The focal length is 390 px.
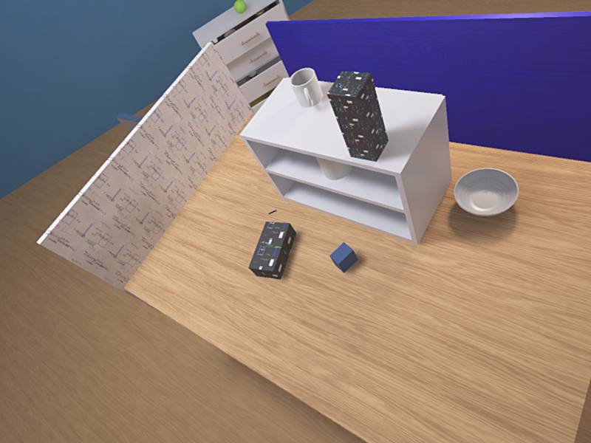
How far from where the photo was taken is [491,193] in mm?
1137

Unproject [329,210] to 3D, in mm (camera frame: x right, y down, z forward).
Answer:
(112, -38, 1304)

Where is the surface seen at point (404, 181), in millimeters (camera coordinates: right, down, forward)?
(255, -93, 918)

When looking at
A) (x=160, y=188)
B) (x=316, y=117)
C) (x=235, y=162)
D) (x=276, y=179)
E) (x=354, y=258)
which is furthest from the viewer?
(x=235, y=162)

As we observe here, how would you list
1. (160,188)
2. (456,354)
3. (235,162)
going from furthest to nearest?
(235,162), (160,188), (456,354)

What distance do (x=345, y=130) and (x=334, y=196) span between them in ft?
1.509

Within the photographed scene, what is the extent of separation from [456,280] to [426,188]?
0.842 ft

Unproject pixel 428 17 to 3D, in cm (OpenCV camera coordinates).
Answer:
(45.2, -69.7, 133.6)

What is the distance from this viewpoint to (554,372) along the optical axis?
85.8 cm

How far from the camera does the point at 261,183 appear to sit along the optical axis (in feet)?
4.961

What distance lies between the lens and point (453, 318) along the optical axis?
99.4 cm

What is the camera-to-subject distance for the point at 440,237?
1.125 meters

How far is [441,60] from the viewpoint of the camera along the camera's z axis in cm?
143.2

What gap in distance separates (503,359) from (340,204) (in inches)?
25.05

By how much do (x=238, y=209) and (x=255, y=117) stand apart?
409mm

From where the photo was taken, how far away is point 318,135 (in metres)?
1.050

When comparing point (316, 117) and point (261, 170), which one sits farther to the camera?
point (261, 170)

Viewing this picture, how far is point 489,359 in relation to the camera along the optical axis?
3.003 feet

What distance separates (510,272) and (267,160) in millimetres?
777

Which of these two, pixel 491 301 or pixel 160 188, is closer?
pixel 491 301

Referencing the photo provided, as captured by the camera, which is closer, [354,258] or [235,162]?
[354,258]

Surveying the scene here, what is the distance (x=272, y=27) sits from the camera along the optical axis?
5.661 feet

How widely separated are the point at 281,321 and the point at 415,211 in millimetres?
501
